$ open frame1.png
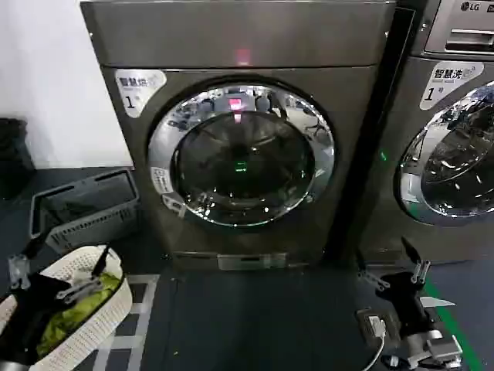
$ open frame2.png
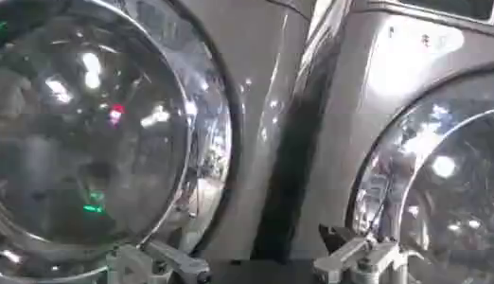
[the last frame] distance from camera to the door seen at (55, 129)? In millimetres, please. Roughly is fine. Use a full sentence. Relative to the camera, the door seen at (55, 129) sits at a depth of 566 millimetres.
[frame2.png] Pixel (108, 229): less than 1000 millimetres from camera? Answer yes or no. yes
